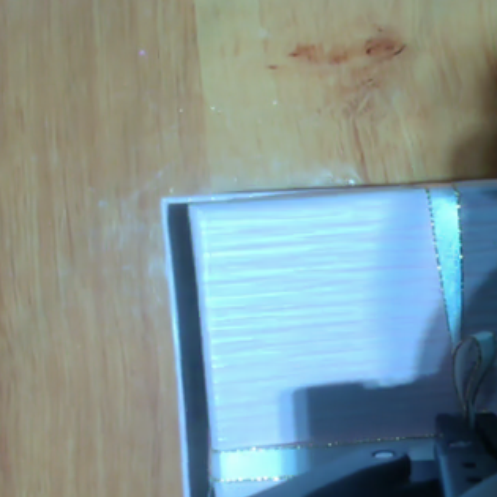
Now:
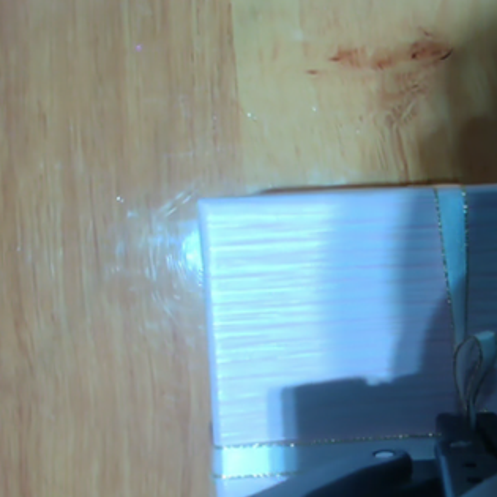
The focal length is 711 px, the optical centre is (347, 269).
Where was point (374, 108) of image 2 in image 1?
[331, 101]
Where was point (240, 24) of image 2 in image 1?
[204, 23]
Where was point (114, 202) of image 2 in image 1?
[86, 192]
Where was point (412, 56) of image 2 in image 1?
[367, 51]
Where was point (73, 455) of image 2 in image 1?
[49, 431]
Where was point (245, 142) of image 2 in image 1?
[209, 135]
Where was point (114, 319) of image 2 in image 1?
[87, 302]
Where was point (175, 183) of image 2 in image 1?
[144, 174]
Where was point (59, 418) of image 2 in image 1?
[36, 397]
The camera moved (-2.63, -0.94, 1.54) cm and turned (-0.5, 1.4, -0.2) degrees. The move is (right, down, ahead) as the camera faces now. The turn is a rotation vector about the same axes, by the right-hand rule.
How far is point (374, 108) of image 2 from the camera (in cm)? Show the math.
In image 1: (331, 101)
Lens distortion: small
With the camera's turn undone = (331, 101) rotated by (0.5, -1.4, 0.2) degrees = (314, 94)
Shift in x = 314 - 374 = -60 px
Pixels from centre = 314 - 347 = -33 px
Depth = (focal length * move right - pixels from centre * move ahead) / shift = (711 * (-2.63) - (-33) * 1.54) / (-60) = (-1869.93 - (-50.82)) / (-60) = -1819.11 / (-60) = 30.3 cm
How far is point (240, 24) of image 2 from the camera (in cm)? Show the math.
In image 1: (204, 23)
Lens distortion: small
With the camera's turn undone = (204, 23) rotated by (0.5, -1.4, 0.2) degrees = (186, 14)
Shift in x = 186 - 240 = -54 px
Pixels from centre = 186 - 347 = -161 px
Depth = (focal length * move right - pixels from centre * move ahead) / shift = (711 * (-2.63) - (-161) * 1.54) / (-54) = (-1869.93 - (-247.94)) / (-54) = -1621.99 / (-54) = 30.0 cm
